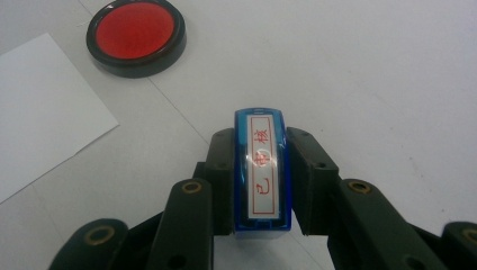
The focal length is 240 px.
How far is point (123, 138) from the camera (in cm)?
15.0
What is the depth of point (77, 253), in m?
0.052
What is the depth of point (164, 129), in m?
0.153
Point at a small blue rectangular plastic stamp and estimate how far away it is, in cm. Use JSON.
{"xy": [262, 208], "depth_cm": 8.5}
